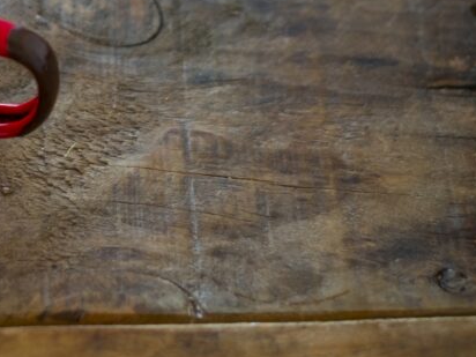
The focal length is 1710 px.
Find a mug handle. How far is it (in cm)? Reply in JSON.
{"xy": [32, 61], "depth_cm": 47.5}
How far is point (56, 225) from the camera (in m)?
0.515
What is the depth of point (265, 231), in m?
0.520
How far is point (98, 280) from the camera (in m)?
0.504
